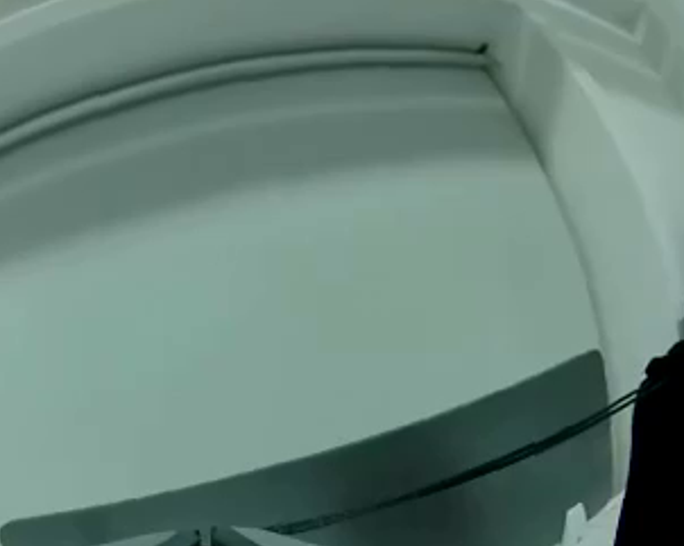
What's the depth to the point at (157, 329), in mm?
533 millimeters

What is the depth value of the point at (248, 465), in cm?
51.4 centimeters

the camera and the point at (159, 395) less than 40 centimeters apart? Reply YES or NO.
NO

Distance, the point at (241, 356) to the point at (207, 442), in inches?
6.5 inches

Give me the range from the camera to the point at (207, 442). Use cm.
50.4 centimeters

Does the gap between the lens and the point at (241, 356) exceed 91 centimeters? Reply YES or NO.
NO

